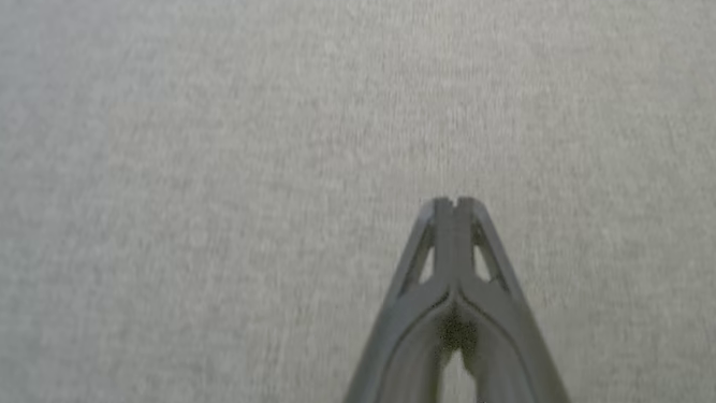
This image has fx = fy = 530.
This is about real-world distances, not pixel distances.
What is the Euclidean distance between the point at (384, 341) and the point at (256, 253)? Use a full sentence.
Measured point to point, the point at (384, 341) and the point at (256, 253) are 0.100 m apart.
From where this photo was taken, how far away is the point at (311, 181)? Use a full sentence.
By my estimate, the point at (311, 181) is 0.177 m from the camera.
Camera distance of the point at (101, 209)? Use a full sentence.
Looking through the camera, the point at (101, 209) is about 0.179 m away.
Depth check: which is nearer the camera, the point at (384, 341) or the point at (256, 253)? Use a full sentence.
Between the point at (256, 253) and the point at (384, 341), the nearer to the camera turns out to be the point at (384, 341).
